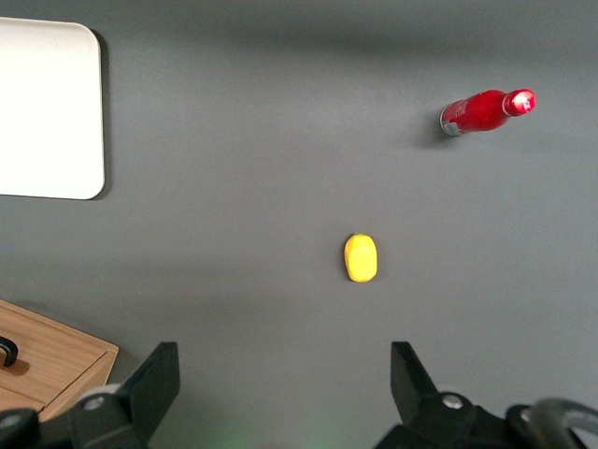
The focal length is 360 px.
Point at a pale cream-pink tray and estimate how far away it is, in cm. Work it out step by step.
Location: (46, 107)
Endpoints: (54, 21), (54, 197)
Apparent span = 197 − 21 = 176 px
Real span ≈ 26.7 cm
Depth = focal length × real span ÷ apparent span = 360 × 26.7 ÷ 176 = 54.6 cm
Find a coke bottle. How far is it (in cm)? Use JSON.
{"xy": [480, 110], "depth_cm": 45.7}
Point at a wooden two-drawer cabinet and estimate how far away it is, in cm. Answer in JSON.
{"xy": [46, 361], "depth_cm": 53.3}
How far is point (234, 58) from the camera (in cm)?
55.3
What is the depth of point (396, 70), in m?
0.56
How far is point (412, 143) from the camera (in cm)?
58.0
